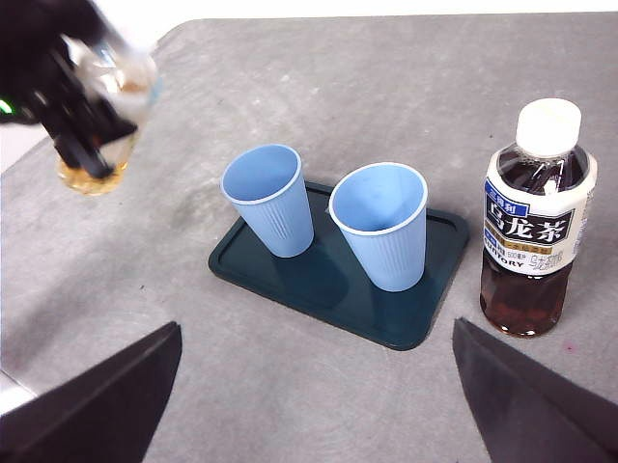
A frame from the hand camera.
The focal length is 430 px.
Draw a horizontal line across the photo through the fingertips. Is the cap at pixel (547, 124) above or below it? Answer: The cap at pixel (547, 124) appears above the fingertips in the photo.
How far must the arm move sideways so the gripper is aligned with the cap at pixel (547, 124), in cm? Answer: Maybe 12.3 centimetres to the right.
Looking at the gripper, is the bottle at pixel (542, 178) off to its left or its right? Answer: Right, that's it.
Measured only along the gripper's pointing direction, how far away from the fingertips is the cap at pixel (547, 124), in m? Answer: Roughly 0.135 metres ahead of the tips.
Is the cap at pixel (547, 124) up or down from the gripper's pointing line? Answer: Move up.
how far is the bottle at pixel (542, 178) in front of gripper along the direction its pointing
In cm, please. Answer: 13.9 centimetres more.
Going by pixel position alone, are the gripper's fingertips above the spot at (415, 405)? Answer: Yes.
